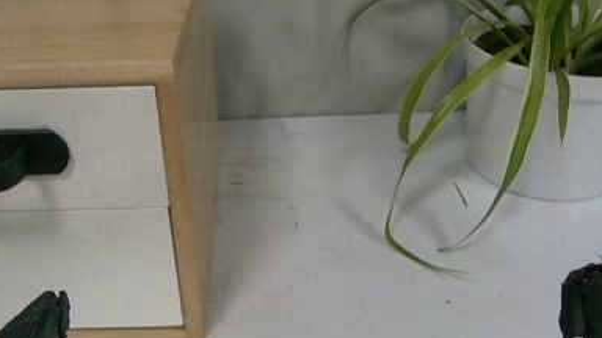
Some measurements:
Operator: How far away is the drawer at [112, 147] from the hand's fingertips, in millimeters? A rough figure will do.
Robot: 260 mm
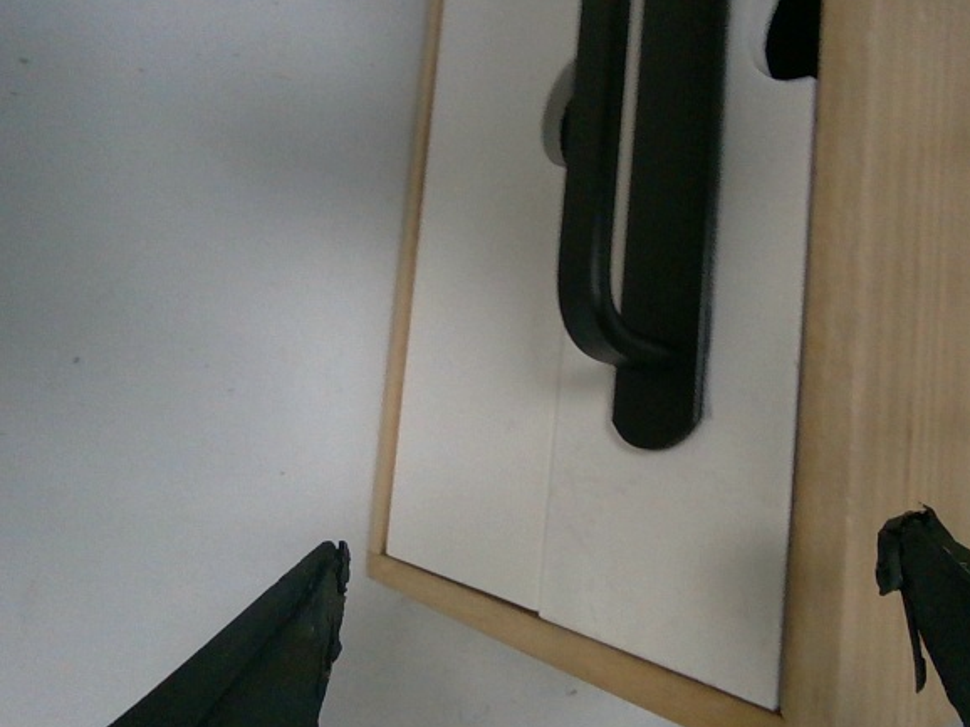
Operator: How far away is the handle at [662, 239] from the hand's fingertips, in millimeters? A rough figure will do.
Robot: 93 mm
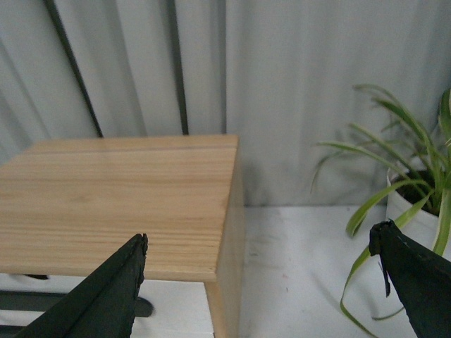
Operator: How far away is the handle at [25, 301] from the hand's fingertips, in millimeters? A rough figure will do.
Robot: 275 mm
